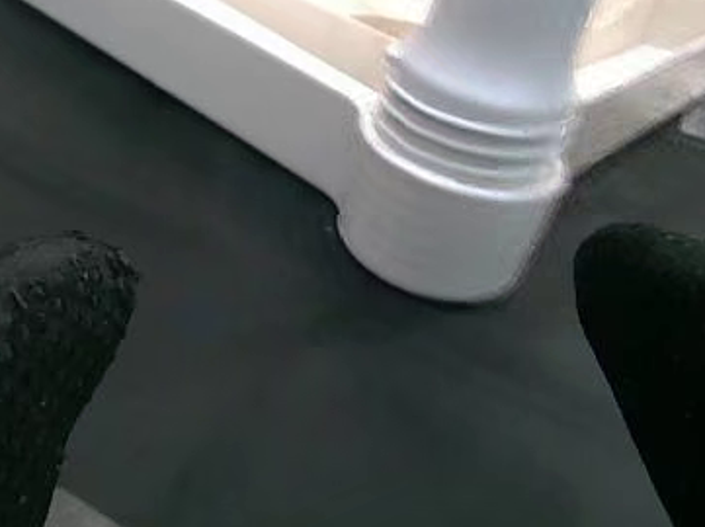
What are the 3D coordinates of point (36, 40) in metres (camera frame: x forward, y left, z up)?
(0.301, 0.126, 0.088)

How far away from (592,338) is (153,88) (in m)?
0.223

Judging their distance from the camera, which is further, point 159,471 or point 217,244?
point 217,244

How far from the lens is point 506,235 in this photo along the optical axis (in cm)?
22.1

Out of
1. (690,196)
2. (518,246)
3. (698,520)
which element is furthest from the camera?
(690,196)

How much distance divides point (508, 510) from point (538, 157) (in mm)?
88

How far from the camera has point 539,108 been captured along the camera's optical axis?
0.204 m

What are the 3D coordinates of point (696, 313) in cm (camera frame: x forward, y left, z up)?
(8.3, -3.4, -0.5)

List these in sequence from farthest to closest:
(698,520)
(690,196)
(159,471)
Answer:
(690,196) > (159,471) > (698,520)

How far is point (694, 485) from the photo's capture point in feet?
0.284

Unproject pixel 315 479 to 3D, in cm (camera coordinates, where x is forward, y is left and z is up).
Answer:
(17.5, 0.8, -4.6)

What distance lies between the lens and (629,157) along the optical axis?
0.365 meters

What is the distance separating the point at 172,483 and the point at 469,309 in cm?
10.8

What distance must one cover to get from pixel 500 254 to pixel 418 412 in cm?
5.3

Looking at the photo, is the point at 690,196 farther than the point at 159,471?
Yes

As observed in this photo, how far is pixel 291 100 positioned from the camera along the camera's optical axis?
249 millimetres

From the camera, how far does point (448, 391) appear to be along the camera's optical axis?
0.209 meters

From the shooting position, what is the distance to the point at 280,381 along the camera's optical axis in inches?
7.75

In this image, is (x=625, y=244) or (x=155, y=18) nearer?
(x=625, y=244)

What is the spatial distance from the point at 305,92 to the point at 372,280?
6.1cm

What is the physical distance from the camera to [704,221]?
0.328m

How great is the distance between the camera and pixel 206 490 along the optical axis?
0.165 metres
